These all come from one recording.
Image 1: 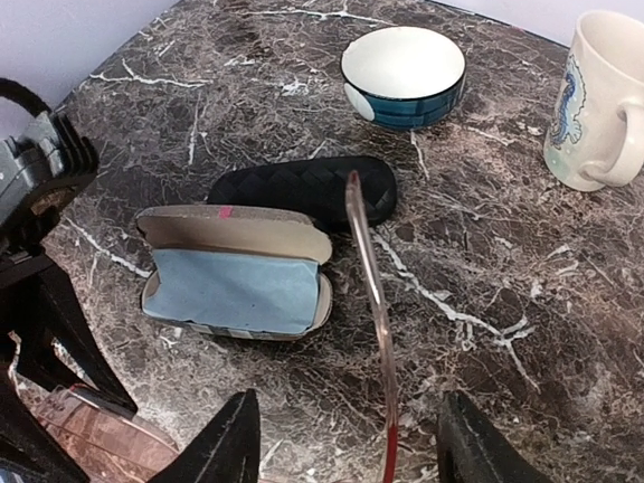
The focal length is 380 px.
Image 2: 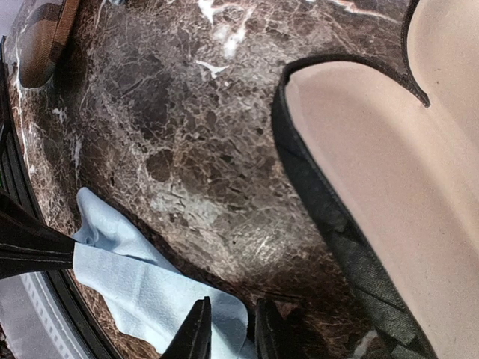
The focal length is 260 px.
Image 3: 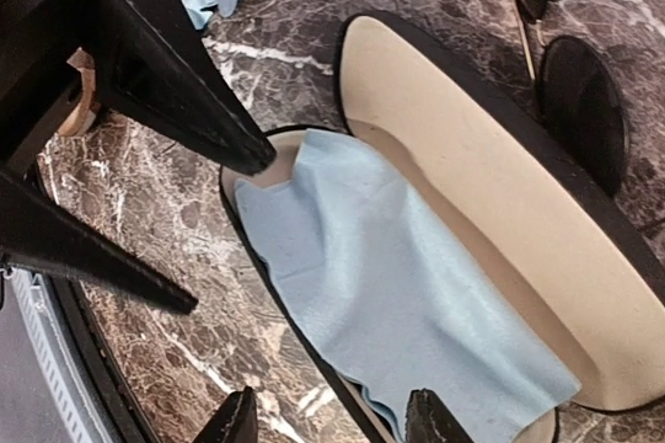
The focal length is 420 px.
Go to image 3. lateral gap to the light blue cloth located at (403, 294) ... 0.024 metres right.
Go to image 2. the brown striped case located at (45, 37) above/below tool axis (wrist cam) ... 0.124 metres up.
